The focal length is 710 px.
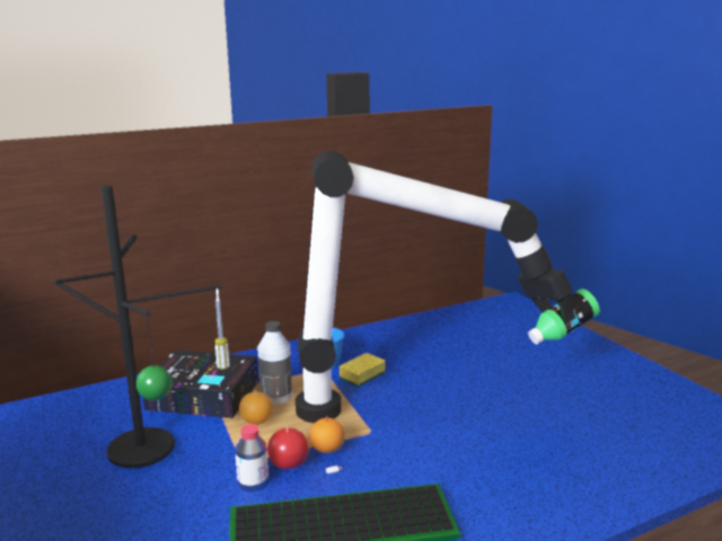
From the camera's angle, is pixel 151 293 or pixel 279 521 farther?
pixel 151 293

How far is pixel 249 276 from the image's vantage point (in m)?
1.895

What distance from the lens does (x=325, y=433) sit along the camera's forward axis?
4.312ft

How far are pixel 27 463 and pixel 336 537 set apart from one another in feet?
2.042

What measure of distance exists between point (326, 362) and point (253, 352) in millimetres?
404

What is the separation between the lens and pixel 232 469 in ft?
4.270

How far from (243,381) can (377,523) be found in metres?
0.494

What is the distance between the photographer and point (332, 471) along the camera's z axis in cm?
128.5

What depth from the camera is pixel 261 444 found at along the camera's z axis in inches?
48.27

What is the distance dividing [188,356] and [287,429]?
404 millimetres

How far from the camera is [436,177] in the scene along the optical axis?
2073 mm

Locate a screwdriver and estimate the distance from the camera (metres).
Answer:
(221, 343), 1.331 metres

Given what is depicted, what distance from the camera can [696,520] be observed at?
2.525 metres

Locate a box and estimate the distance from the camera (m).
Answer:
(205, 384), 1.468 m

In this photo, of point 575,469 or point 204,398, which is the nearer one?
point 575,469

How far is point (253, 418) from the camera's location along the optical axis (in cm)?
141.1

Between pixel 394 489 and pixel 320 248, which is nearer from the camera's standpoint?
pixel 394 489

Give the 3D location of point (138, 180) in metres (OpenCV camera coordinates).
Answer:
(-0.526, -0.212, 1.689)

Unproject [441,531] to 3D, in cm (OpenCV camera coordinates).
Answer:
(12.7, 41.1, 111.8)

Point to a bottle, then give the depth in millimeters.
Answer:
[556,324], 1441 millimeters
